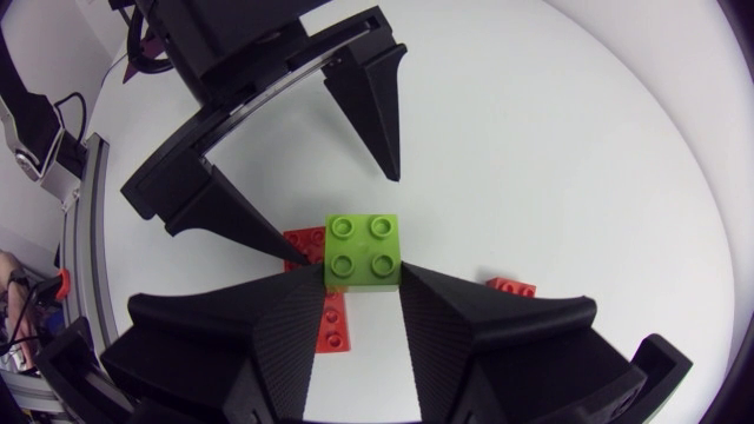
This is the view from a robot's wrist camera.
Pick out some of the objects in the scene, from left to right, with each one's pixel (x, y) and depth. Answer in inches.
- red toy brick: [310, 243]; 6.2 in
- red toy brick: [332, 336]; 5.7 in
- red toy brick: [504, 284]; 5.7 in

